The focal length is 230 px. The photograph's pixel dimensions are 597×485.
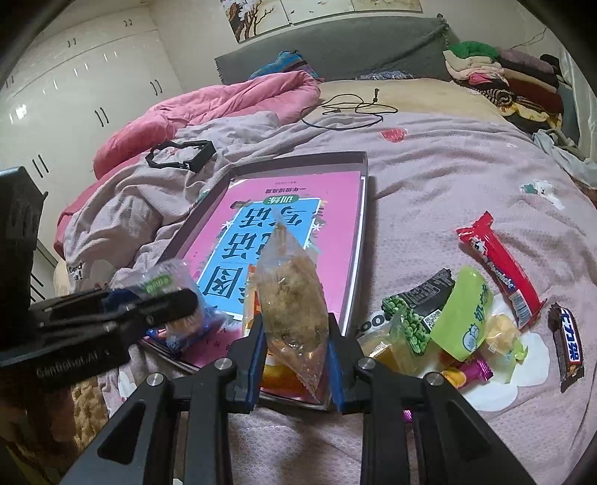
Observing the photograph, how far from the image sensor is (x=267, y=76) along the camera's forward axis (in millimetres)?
788

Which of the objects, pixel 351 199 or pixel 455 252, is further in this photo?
pixel 351 199

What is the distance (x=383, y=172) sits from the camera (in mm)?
283

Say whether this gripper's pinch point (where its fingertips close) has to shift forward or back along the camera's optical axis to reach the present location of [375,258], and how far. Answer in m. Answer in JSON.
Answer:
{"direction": "forward", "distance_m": 0.073}

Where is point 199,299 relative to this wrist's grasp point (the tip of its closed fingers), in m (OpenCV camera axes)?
(-0.068, -0.010, 0.018)

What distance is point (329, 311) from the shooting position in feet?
0.582

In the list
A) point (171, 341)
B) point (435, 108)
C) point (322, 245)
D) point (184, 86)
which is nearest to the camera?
point (171, 341)

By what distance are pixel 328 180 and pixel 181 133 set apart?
53.2cm

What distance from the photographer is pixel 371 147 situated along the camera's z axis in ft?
1.136

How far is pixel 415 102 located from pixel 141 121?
38.35 inches

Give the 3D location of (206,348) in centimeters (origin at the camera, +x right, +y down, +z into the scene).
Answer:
(-8.0, 7.8, 18.2)

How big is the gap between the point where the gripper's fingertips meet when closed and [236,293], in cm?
10.4

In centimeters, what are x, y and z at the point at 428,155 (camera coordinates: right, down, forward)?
(20.6, -16.4, 28.5)

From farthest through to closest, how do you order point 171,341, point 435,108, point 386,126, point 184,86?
point 184,86
point 435,108
point 386,126
point 171,341

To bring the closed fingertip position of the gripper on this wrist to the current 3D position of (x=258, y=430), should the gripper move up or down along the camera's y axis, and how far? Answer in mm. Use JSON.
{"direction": "down", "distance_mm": 81}

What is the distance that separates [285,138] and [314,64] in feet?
5.619

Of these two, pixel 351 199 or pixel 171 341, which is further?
pixel 351 199

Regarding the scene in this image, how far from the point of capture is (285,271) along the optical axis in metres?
0.094

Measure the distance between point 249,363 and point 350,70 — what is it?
6.795ft

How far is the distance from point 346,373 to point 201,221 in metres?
0.295

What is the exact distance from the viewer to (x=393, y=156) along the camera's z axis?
0.301m

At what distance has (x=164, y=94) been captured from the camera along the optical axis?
5.979 ft

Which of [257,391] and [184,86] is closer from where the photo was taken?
[257,391]

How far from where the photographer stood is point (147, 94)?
5.347 feet

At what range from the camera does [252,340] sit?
0.092 m

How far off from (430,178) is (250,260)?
0.249m

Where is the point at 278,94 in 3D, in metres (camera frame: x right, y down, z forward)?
(-0.070, -0.666, 0.740)
